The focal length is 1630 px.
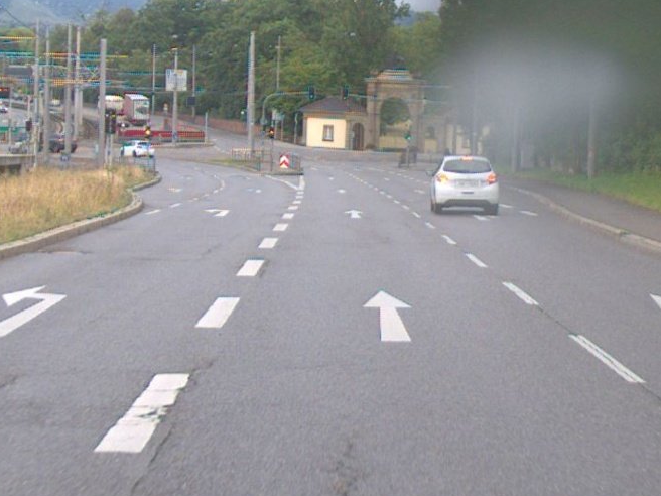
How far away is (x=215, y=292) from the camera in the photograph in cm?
1823

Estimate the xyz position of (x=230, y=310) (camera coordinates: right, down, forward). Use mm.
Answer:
(-997, 581, 16351)

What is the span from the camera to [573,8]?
70.6 meters

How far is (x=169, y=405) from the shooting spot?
33.2ft

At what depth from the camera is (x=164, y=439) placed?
29.2 ft

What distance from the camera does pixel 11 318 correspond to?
15052 mm

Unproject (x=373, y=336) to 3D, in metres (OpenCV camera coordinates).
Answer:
(0.37, 0.72, 14.05)

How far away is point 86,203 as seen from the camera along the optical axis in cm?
3905

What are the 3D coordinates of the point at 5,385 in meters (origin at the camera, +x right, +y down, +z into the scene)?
(-2.13, 0.86, 10.93)

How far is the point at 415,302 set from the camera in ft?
56.9

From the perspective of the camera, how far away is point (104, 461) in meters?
8.33

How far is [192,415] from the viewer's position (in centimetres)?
977
